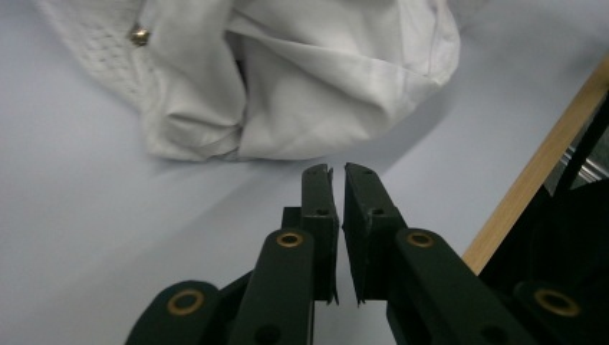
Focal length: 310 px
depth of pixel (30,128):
13.3 centimeters
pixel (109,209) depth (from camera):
12.2 centimeters
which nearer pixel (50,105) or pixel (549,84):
pixel (50,105)
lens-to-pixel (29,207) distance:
11.9 centimeters
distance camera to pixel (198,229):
12.2 centimeters
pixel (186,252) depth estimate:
11.8 centimeters
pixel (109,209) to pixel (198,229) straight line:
3.6 centimeters
